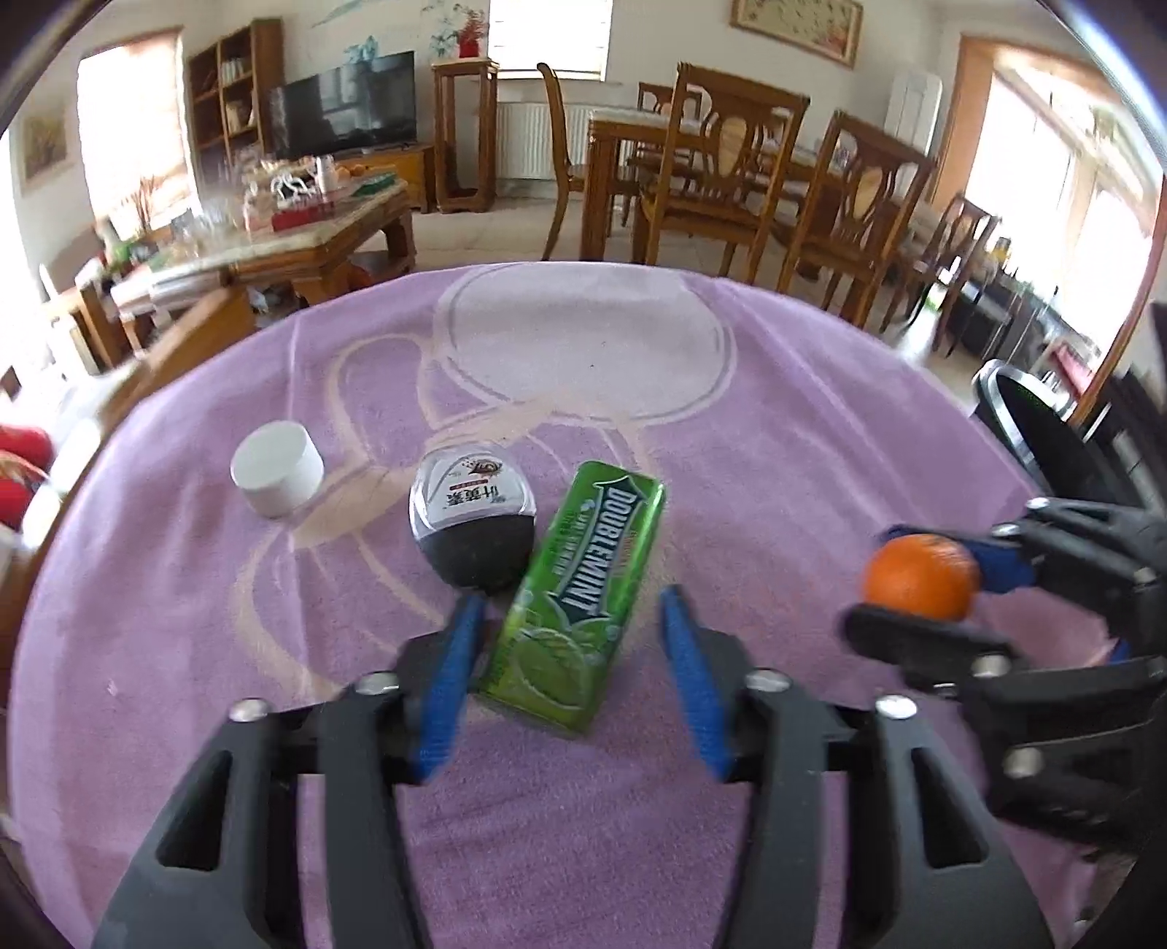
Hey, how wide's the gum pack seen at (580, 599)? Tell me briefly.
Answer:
roughly 2.9 cm
